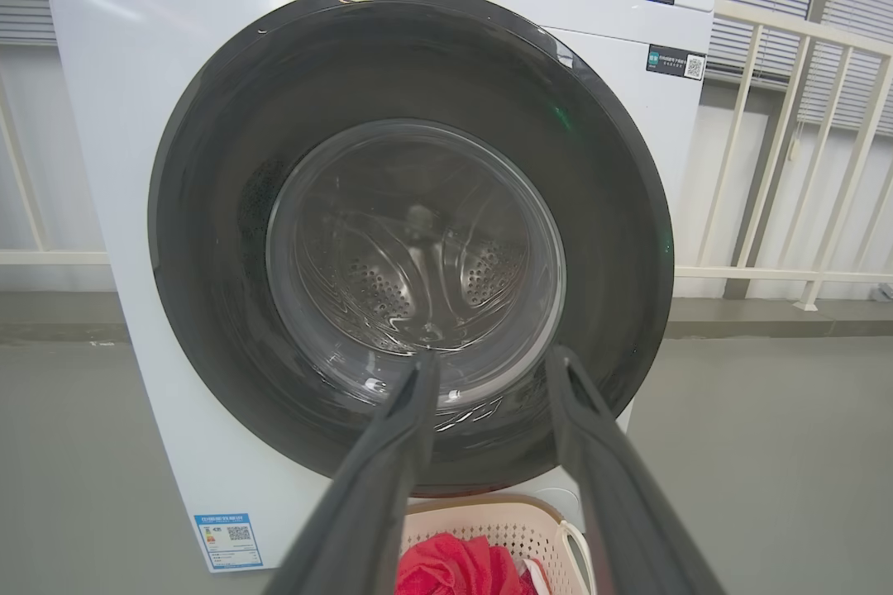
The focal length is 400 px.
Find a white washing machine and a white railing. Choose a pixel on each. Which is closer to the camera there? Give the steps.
White washing machine: pixel (386, 166), depth ≈ 41.3 cm
White railing: pixel (768, 21), depth ≈ 125.3 cm
Comparison: 41.3 < 125.3
Closer: white washing machine
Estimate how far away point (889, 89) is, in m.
1.44
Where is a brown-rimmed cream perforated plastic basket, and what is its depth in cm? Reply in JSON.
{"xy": [522, 525], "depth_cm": 58.5}
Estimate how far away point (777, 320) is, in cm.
160.3
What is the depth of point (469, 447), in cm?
47.9
